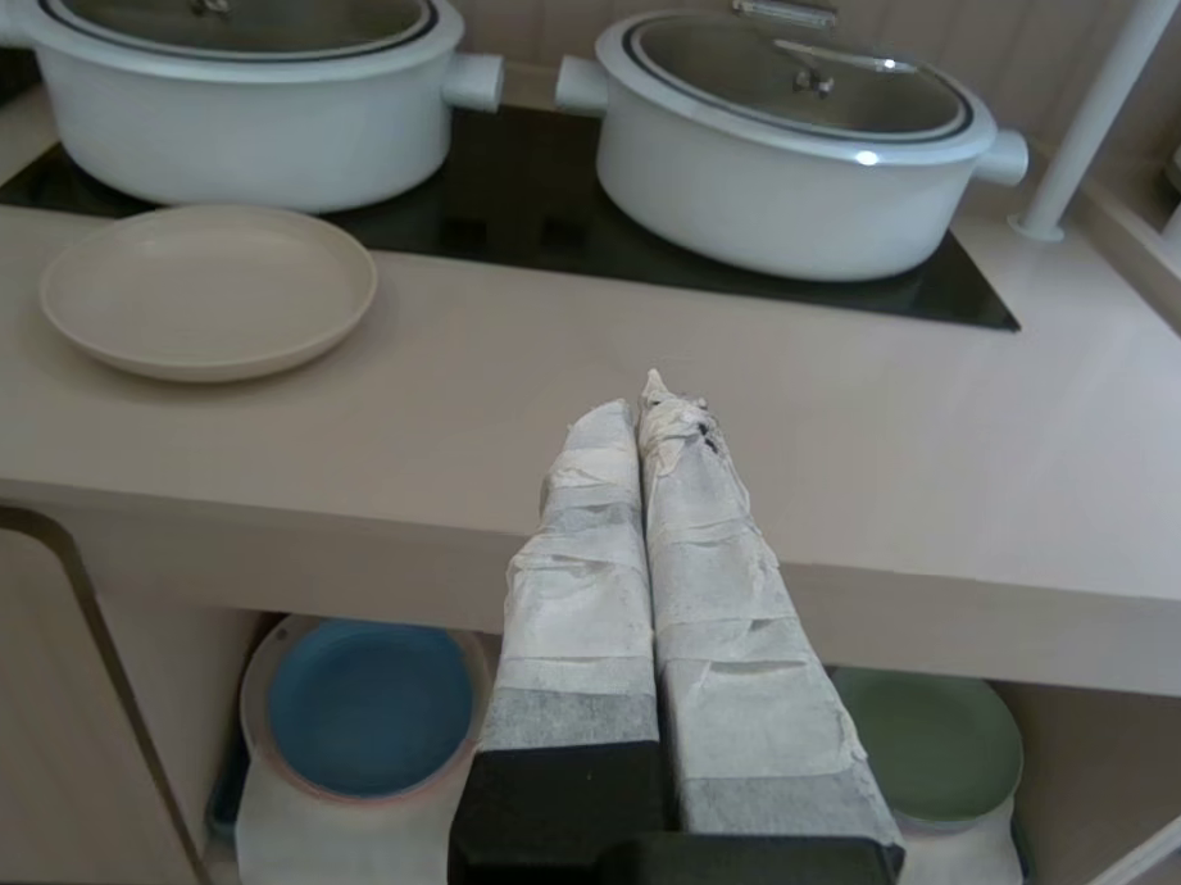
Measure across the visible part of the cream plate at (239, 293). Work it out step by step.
True size ≈ 19.3 cm
Edges: (41, 293), (373, 293)
Apparent size = 373 - 41 = 332 px
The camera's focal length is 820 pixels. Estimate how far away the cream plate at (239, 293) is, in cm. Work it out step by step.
Depth = focal length * true size / apparent size = 820 * 19.3 / 332 = 47.7 cm
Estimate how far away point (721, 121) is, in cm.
56.6
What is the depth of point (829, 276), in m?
0.63
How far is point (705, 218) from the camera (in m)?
0.62
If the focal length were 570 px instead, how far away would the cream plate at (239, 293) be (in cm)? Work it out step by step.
Depth = focal length * true size / apparent size = 570 * 19.3 / 332 = 33.1 cm
